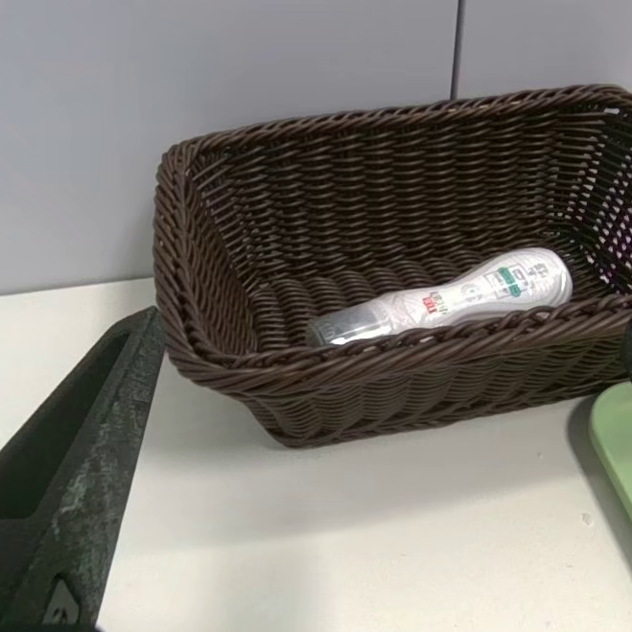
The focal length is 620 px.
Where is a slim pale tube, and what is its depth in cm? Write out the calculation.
Pixel: (445, 303)
Edge pixels: (312, 320), (570, 271)
Size in the image = sqrt((570 - 312)^2 + (320 - 271)^2) = 263 px
Actual size ≈ 14.9 cm
Distance = focal length * actual size / size in the image = 620 * 14.9 / 263 = 35.1 cm
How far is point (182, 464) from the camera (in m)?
0.328
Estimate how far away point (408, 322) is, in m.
0.324
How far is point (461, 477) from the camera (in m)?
0.315
